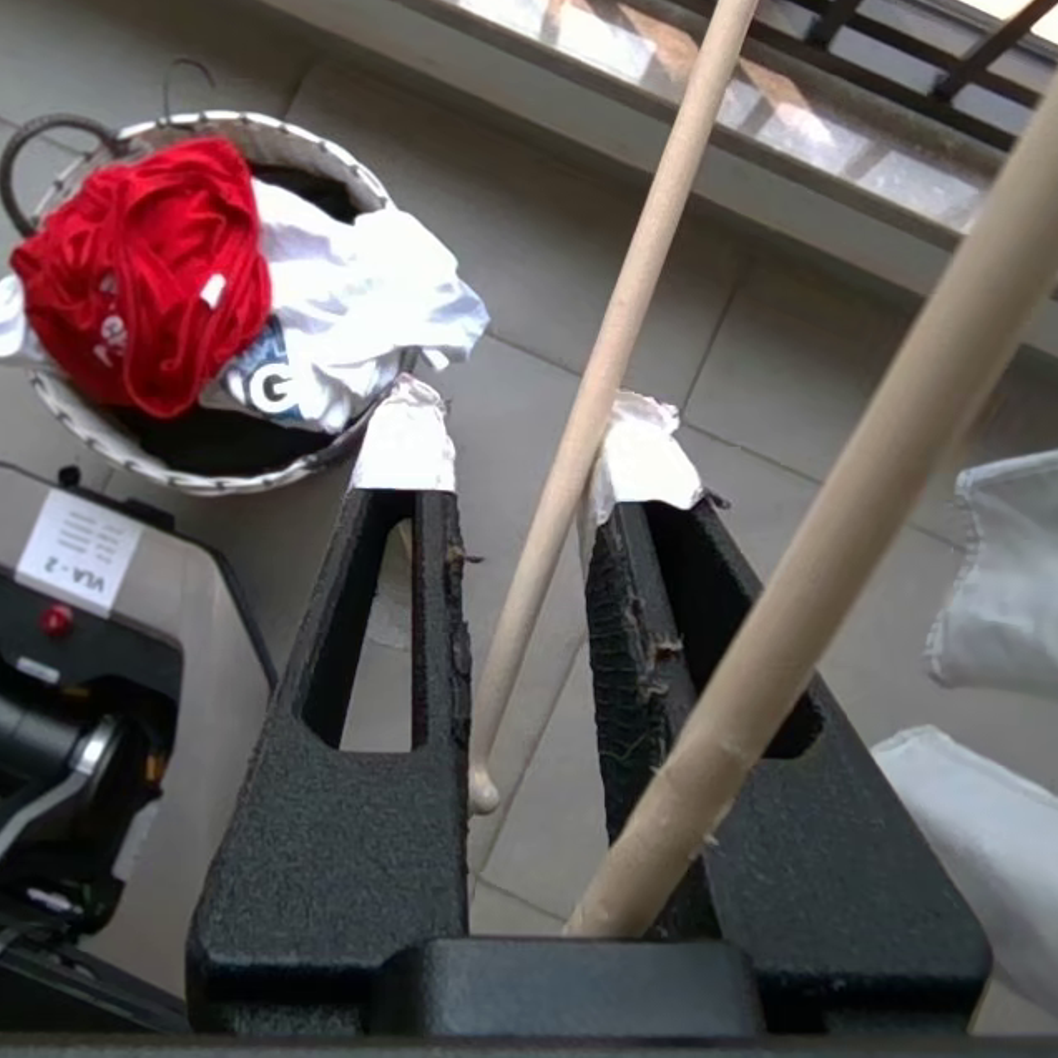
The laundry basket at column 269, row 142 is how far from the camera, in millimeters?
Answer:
1066
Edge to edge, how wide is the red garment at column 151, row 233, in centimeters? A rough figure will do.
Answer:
22
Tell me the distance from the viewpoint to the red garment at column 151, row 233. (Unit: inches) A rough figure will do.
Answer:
38
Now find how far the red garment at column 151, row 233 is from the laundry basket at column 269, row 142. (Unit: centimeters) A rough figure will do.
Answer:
18
